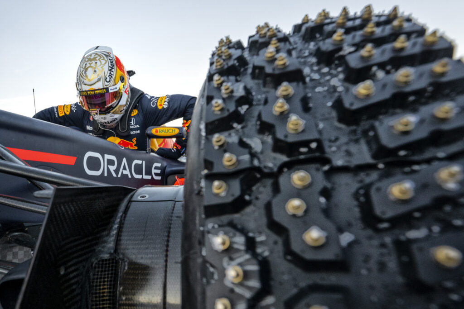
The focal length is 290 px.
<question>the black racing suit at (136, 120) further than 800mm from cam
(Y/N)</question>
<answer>Y</answer>
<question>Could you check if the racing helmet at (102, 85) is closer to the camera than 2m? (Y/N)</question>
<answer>Y</answer>
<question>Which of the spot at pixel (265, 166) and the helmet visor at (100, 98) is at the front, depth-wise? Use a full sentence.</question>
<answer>Between the spot at pixel (265, 166) and the helmet visor at (100, 98), the one more in the foreground is the spot at pixel (265, 166).</answer>
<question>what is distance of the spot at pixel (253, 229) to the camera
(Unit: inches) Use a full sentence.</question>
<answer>The range from the camera to the spot at pixel (253, 229) is 14.2in.</answer>
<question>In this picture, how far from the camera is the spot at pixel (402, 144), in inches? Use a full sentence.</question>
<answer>The z-distance from the camera to the spot at pixel (402, 144) is 13.6in.</answer>
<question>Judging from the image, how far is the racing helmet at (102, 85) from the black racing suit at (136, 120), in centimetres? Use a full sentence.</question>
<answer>The real-world distance between the racing helmet at (102, 85) and the black racing suit at (136, 120) is approximately 22.8cm.</answer>
